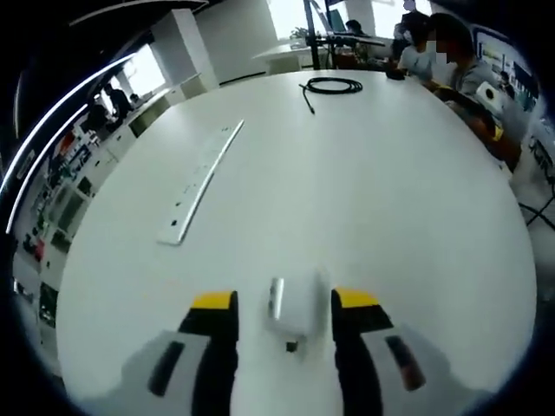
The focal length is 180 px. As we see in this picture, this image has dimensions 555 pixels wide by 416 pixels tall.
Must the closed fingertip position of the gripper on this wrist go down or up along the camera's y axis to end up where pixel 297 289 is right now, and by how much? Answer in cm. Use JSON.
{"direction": "down", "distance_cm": 2.3}

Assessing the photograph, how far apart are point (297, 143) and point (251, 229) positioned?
0.158m

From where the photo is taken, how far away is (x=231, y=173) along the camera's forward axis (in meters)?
0.263

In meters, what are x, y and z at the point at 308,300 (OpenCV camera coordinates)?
(0.023, 0.081, 0.144)

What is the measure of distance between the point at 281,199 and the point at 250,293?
0.111 m

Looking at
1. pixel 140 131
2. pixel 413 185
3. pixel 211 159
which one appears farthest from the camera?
pixel 140 131

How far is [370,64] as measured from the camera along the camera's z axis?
1.280 meters

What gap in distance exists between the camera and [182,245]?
8.04 inches

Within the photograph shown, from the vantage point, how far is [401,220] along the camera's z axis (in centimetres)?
16.6

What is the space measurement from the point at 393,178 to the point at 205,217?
247 mm

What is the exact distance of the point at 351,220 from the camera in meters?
0.181

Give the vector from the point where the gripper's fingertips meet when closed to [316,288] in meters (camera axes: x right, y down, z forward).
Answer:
(0.033, 0.021, 0.025)

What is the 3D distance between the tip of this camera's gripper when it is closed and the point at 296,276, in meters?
0.041

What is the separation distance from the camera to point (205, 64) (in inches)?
121.75

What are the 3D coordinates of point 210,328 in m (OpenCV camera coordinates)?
(-0.033, 0.056, 0.067)

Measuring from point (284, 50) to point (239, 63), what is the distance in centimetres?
308.8

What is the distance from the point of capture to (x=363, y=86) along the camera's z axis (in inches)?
15.91

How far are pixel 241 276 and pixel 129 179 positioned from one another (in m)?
0.445

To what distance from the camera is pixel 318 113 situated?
32.5 cm

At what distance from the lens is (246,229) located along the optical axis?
0.657 ft

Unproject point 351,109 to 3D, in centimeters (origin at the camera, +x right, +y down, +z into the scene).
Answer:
(14.6, -20.4, 32.0)

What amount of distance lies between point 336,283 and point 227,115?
17.57 inches

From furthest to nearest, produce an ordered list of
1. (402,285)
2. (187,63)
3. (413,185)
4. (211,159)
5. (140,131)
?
(187,63) → (140,131) → (211,159) → (413,185) → (402,285)

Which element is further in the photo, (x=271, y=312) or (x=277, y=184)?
(x=277, y=184)

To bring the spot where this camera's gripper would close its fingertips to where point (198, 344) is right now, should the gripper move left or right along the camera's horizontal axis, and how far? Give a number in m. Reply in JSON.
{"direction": "left", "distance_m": 0.031}

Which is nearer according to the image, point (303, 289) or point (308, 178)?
point (303, 289)

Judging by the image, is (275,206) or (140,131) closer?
(275,206)
